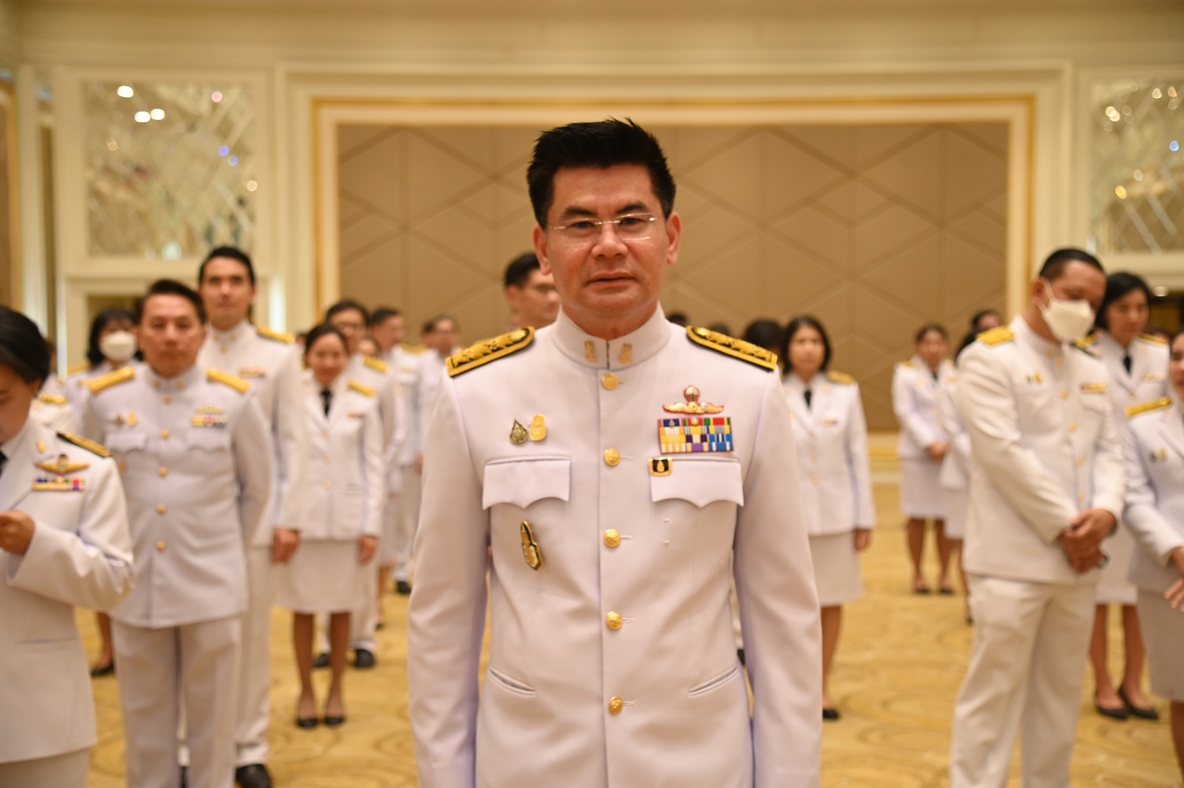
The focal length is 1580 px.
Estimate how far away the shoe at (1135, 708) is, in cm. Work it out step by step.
Edges: (1117, 690), (1159, 719)
Actual span parallel to the image plane ≈ 19.2 cm
Apparent span = √((1159 − 1117)² + (719 − 690)²) = 51 px
Depth = focal length × actual span ÷ apparent span = 1580 × 19.2 ÷ 51 = 594.8 cm
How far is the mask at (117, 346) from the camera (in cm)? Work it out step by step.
Edges: (99, 346), (136, 346)
Actual span parallel to the image plane ≈ 16.3 cm
Apparent span = 136 − 99 = 37 px
Depth = focal length × actual span ÷ apparent span = 1580 × 16.3 ÷ 37 = 696.1 cm
